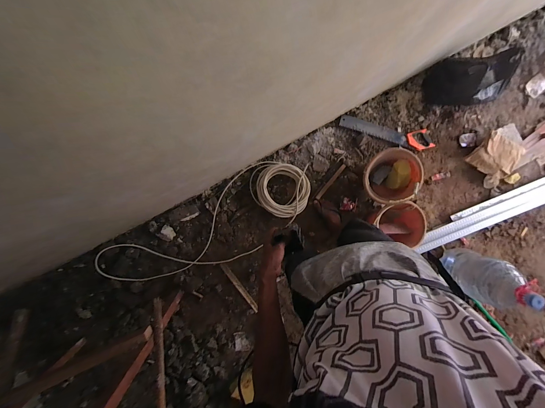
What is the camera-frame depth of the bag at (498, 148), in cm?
139.0
